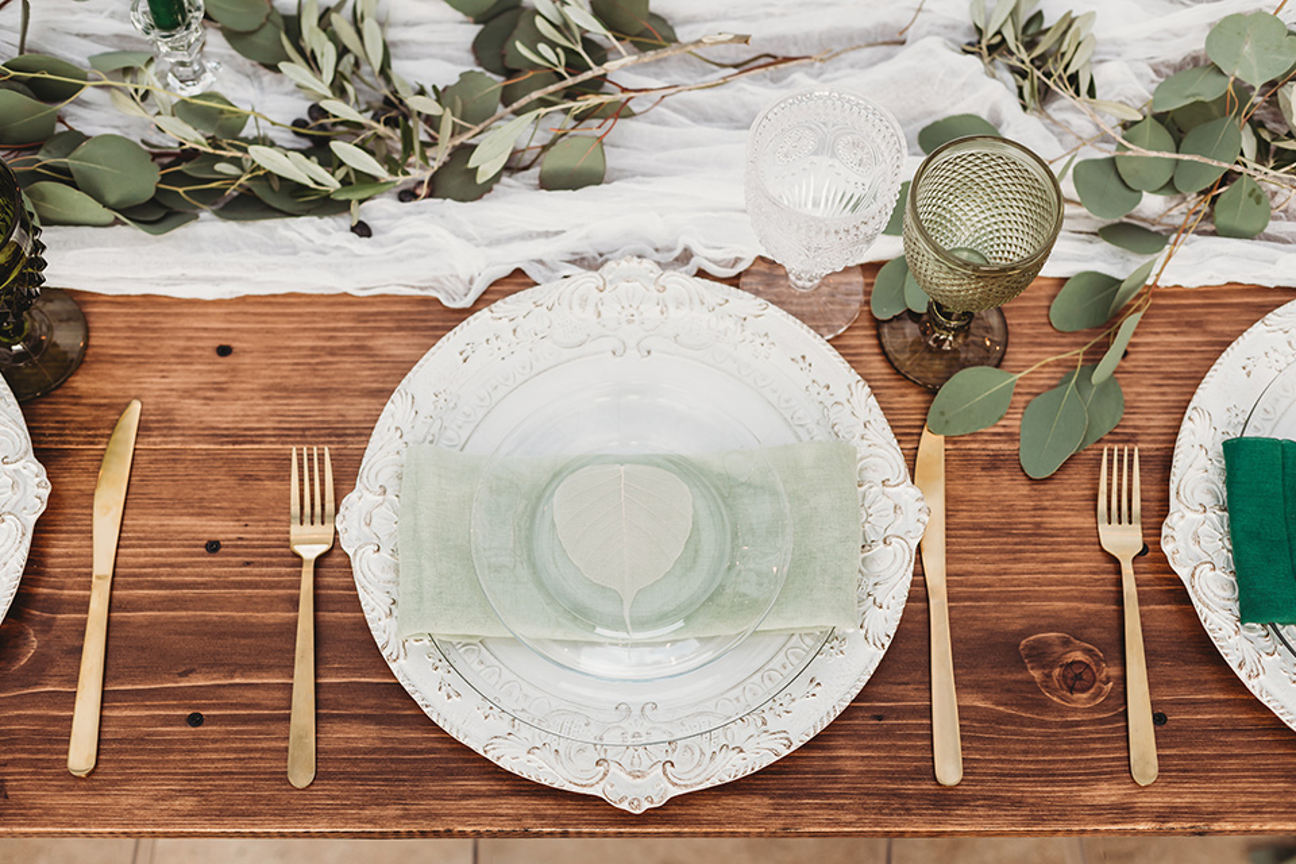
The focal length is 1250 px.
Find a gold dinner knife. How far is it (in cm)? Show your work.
Position in the image: (100, 591)
Opposite edges: (78, 775), (132, 400)
Span in pixels = sqrt((132 - 78)**2 + (775 - 400)**2) = 379 px
Physical span ~ 21.5 cm
Depth = focal length * physical span / span in pixels = 1250 * 21.5 / 379 = 70.9 cm
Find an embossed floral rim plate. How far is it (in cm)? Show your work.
Position in the image: (759, 405)
Opposite edges: (621, 263), (650, 806)
Span in pixels = sqrt((650 - 621)**2 + (806 - 263)**2) = 544 px
Physical span ~ 30.3 cm
Depth = focal length * physical span / span in pixels = 1250 * 30.3 / 544 = 69.6 cm
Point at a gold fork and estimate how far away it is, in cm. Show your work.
Position in the image: (1125, 552)
Opposite edges: (1106, 447), (1146, 785)
Span in pixels = sqrt((1146 - 1106)**2 + (785 - 447)**2) = 340 px
Physical span ~ 19.1 cm
Depth = focal length * physical span / span in pixels = 1250 * 19.1 / 340 = 70.2 cm
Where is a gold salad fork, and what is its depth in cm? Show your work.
Position in the image: (309, 550)
Opposite edges: (299, 787), (312, 447)
Span in pixels = sqrt((312 - 299)**2 + (787 - 447)**2) = 340 px
Physical span ~ 19.0 cm
Depth = focal length * physical span / span in pixels = 1250 * 19.0 / 340 = 69.9 cm
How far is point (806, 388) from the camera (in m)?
0.735
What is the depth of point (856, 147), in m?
0.786
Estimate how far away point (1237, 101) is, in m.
0.783
